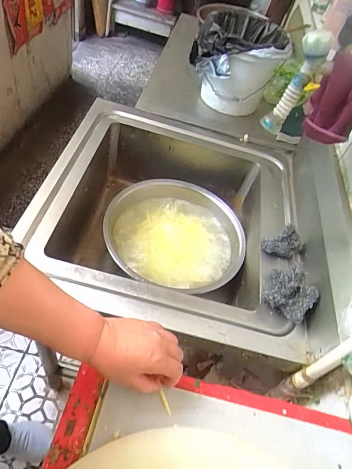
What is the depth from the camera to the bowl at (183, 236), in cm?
86.9
